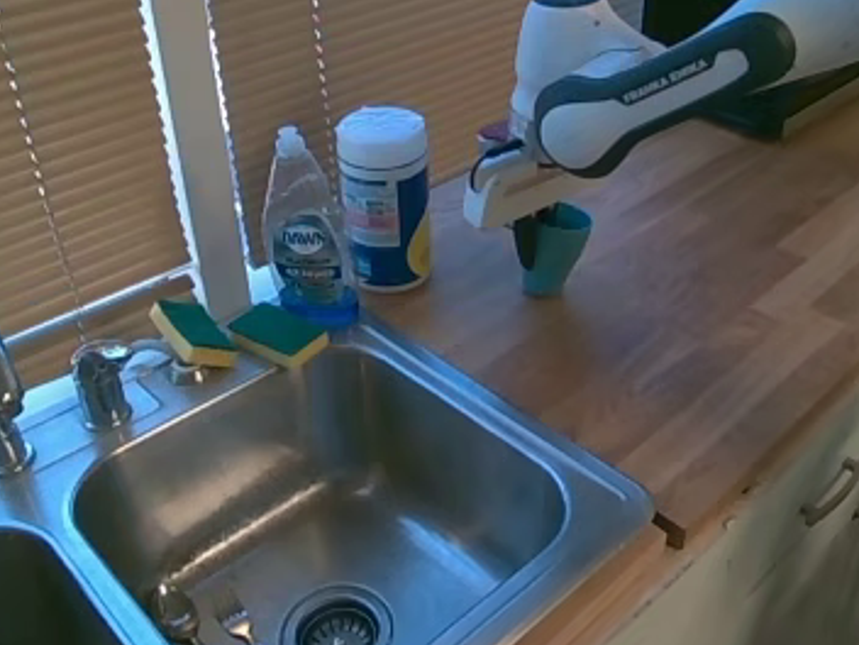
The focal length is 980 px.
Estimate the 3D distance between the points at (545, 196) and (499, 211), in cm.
6.8
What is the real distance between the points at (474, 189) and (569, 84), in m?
0.200
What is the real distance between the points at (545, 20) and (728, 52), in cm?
22.0
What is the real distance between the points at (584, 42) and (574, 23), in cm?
2.3
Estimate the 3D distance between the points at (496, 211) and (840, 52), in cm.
40.2
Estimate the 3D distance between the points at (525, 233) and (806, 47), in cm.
43.4
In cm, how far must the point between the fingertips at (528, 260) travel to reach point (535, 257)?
1.4
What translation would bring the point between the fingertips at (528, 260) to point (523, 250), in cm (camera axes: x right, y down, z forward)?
-0.7, -1.2, -1.9
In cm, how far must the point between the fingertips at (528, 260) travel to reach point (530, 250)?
3.2
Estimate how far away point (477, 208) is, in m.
1.057
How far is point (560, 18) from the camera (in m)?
0.957
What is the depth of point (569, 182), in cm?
112.2
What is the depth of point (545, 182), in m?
1.093
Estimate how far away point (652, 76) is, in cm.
84.1
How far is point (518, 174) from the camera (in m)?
1.056
